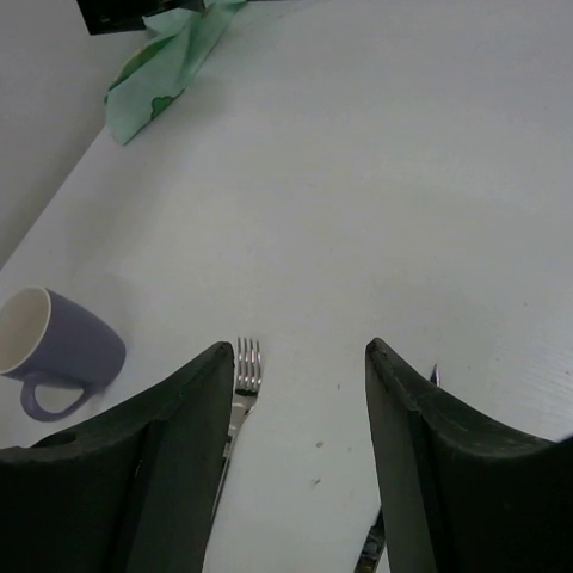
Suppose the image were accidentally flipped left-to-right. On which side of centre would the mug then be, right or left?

right

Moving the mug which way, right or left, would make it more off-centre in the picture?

left

